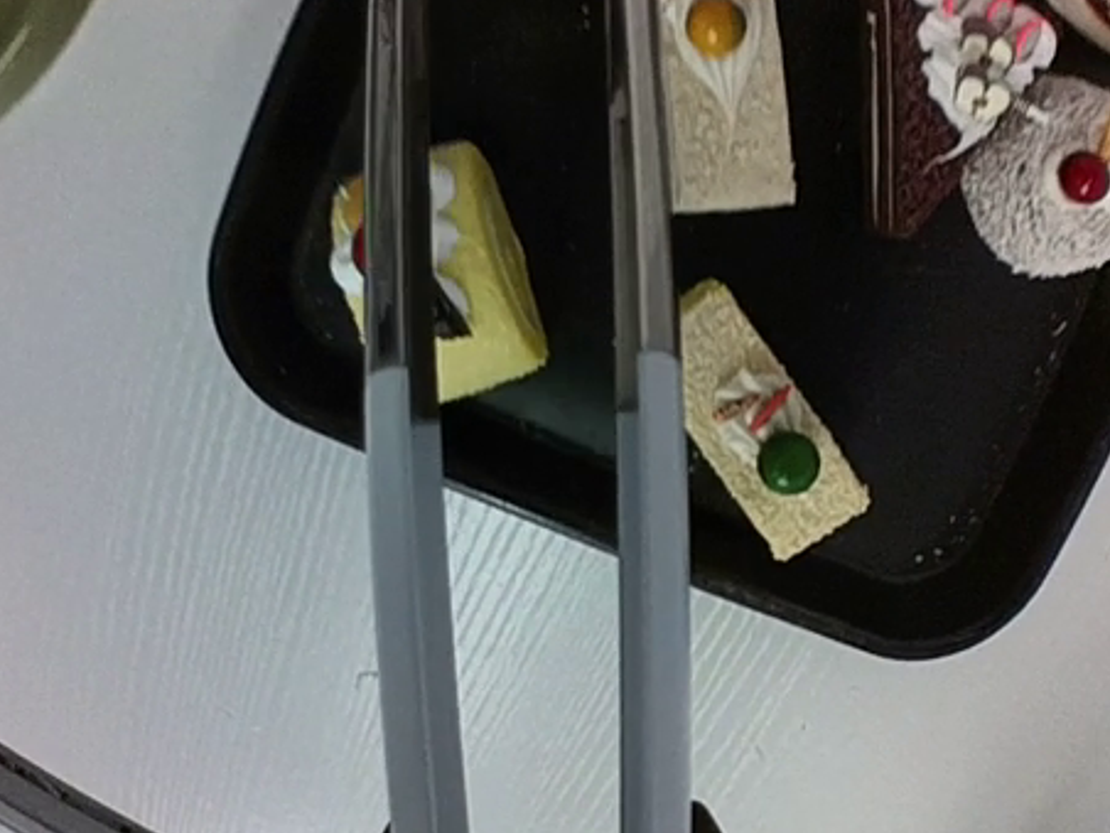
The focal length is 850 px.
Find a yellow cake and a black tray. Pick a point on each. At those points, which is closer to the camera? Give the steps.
Yellow cake: at (735, 372), depth ≈ 18.8 cm
Black tray: at (976, 389), depth ≈ 22.0 cm
Depths: 18.8 < 22.0
Answer: yellow cake
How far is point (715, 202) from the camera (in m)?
0.182
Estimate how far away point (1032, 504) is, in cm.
21.3
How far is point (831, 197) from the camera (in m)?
0.210
